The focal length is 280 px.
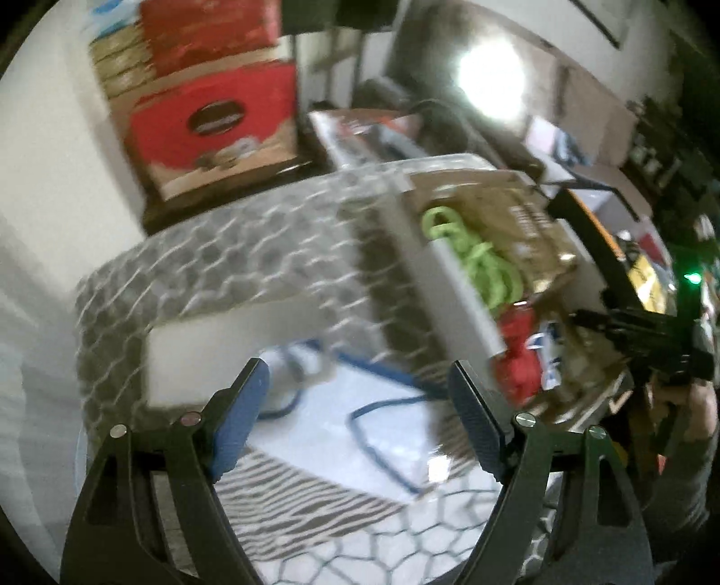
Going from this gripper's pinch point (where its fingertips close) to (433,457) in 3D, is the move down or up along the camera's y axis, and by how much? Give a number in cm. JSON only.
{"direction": "down", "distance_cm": 9.2}

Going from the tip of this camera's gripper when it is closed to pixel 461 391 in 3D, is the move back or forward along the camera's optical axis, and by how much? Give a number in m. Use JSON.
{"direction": "back", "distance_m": 0.033}

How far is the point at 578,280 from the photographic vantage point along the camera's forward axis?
0.760 feet

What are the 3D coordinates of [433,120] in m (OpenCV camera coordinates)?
(0.228, -0.513, 0.707)

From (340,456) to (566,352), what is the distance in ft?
0.71

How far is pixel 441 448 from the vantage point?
0.18 m

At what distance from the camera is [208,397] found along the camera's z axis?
182 millimetres

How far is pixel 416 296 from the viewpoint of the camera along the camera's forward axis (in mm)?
244

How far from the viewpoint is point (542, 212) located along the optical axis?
234 mm

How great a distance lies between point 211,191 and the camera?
0.53 metres

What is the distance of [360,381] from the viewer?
0.666 ft

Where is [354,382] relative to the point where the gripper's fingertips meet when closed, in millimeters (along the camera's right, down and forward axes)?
(-2, 34, 72)

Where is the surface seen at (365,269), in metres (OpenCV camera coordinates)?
(0.007, -0.019, 0.252)

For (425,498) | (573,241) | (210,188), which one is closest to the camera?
(425,498)

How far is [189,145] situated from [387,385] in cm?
55.5

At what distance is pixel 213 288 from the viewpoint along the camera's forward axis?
224 mm

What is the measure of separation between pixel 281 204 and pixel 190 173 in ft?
1.25

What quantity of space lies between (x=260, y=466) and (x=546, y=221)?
0.33m

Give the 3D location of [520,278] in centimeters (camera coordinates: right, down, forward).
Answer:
(13.7, -1.0, 20.6)

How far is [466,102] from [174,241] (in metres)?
0.71

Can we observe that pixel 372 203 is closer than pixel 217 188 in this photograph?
Yes

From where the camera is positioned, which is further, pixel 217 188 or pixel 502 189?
pixel 217 188

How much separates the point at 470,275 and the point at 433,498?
18.3 cm

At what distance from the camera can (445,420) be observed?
0.633 feet

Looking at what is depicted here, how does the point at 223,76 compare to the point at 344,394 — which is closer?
the point at 344,394

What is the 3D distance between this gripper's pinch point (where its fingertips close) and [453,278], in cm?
9.3

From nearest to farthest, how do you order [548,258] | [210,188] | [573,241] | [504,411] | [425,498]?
[504,411]
[425,498]
[548,258]
[573,241]
[210,188]
